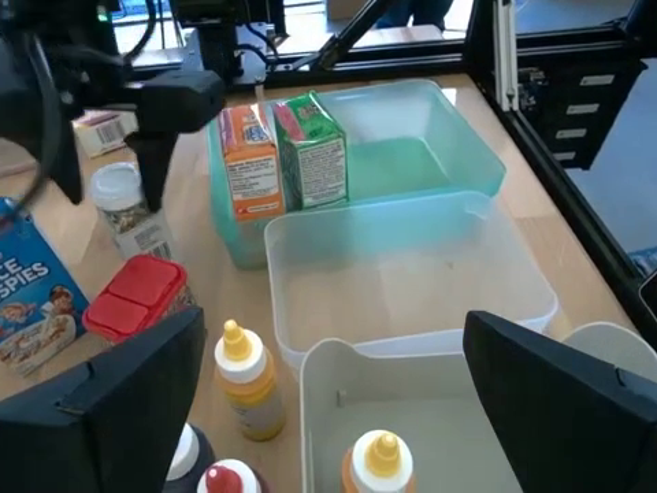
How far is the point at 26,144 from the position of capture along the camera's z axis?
0.243 meters

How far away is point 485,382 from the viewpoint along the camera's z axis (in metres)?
0.099

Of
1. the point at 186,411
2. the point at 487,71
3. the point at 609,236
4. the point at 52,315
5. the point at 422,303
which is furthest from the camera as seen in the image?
the point at 487,71

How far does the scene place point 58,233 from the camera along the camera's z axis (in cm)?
44.2

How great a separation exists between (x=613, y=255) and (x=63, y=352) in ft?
1.586

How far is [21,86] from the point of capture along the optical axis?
0.220m

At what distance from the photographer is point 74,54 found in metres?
0.235

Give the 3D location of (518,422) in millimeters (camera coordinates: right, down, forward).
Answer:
(36, 34, 88)

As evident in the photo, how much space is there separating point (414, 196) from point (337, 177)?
0.220ft

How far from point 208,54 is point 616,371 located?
0.635m

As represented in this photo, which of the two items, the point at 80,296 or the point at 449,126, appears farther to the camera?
the point at 449,126

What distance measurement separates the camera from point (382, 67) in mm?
647

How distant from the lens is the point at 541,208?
0.465 meters

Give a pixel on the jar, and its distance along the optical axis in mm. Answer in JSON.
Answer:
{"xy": [118, 206], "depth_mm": 320}

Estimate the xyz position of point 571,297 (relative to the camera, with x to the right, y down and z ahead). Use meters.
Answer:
(0.204, 0.044, 0.390)

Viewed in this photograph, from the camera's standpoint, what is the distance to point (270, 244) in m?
0.346

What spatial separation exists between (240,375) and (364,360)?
0.085m

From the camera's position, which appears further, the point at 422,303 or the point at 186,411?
the point at 422,303
